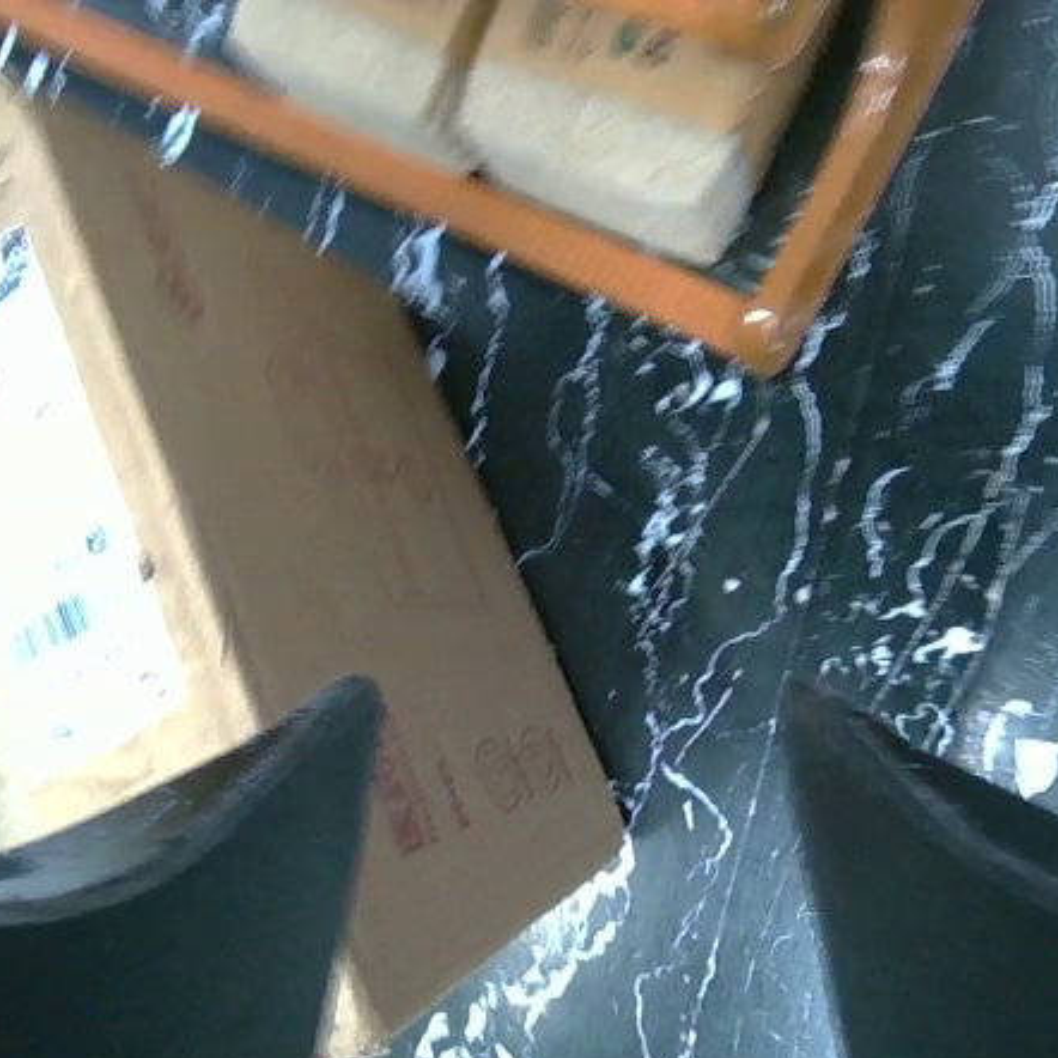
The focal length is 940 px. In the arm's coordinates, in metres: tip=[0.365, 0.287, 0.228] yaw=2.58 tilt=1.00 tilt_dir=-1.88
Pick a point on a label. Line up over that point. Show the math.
Label: pixel (53, 633)
Spot straight below the gripper: (798, 682)
Offset right in the image ≈ -0.142 m
Offset up in the image ≈ 0.015 m
Image right, in the arm's axes = (cos(yaw), sin(yaw)) = (cos(2.58), sin(2.58)) = (-0.846, 0.533)
Image up, in the arm's axes = (-sin(yaw), cos(yaw)) = (-0.533, -0.846)
Move = offset right · image right + offset up · image up = -0.142 · (-0.846, 0.533) + 0.015 · (-0.533, -0.846) = (0.112, -0.088) m
New position = tip + move = (0.365, 0.287) + (0.112, -0.088) = (0.477, 0.199) m
Length of the move = √(0.112² + (-0.088)²) = 0.142 m
Lined up before moving (within 0.02 m)? 0.142 ≥ 0.02, so no
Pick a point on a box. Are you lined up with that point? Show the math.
Box: pixel (149, 489)
Spot straight below the gripper: (798, 682)
Offset right in the image ≈ -0.113 m
Offset up in the image ≈ 0.047 m
Image right, in the arm's axes = (cos(yaw), sin(yaw)) = (cos(2.58), sin(2.58)) = (-0.846, 0.533)
Image up, in the arm's axes = (-sin(yaw), cos(yaw)) = (-0.533, -0.846)
Move = offset right · image right + offset up · image up = -0.113 · (-0.846, 0.533) + 0.047 · (-0.533, -0.846) = (0.071, -0.100) m
New position = tip + move = (0.365, 0.287) + (0.071, -0.100) = (0.436, 0.187) m
Length of the move = √(0.071² + (-0.100)²) = 0.123 m
Lined up (within 0.02 m)? 0.123 ≥ 0.02, so no
